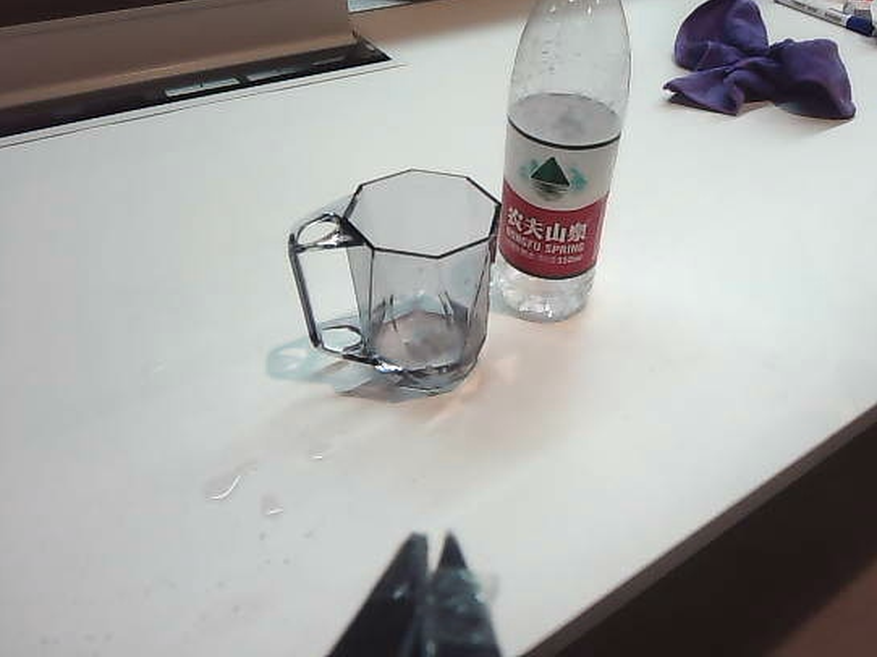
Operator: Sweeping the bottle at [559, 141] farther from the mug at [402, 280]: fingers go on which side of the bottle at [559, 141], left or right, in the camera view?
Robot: left
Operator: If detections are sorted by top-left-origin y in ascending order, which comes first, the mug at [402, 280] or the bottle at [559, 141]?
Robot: the bottle
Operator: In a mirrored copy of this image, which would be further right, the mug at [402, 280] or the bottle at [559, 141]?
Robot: the mug
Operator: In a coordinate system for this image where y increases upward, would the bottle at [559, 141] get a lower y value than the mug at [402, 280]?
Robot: no
